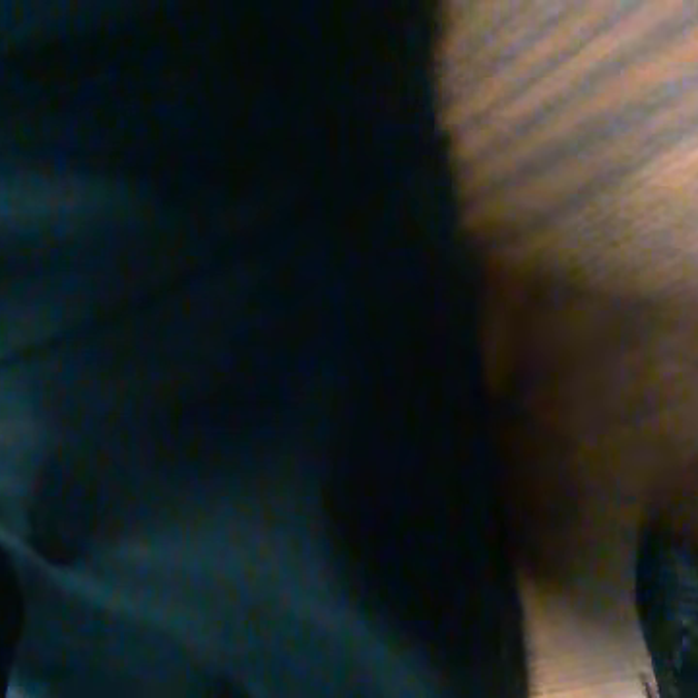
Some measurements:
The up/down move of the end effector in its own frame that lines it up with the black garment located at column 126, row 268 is 4.7 centimetres up.
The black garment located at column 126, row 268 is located 5.2 centimetres from the end effector's fingertips.
